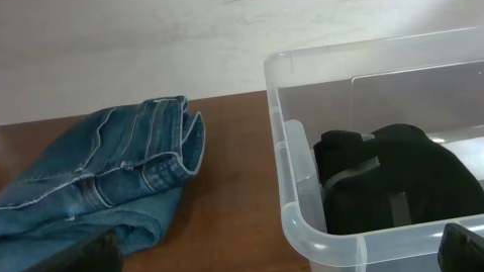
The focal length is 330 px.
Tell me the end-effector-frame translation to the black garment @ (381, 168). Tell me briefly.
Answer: Move 86 mm right, 86 mm down and 170 mm forward.
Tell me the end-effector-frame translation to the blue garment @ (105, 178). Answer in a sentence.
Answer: Move the gripper 172 mm left, 111 mm down and 191 mm forward.
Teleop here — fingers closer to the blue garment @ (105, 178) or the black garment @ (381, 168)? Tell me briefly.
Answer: The black garment, it's closer.
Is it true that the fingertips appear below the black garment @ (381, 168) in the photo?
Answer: Yes.
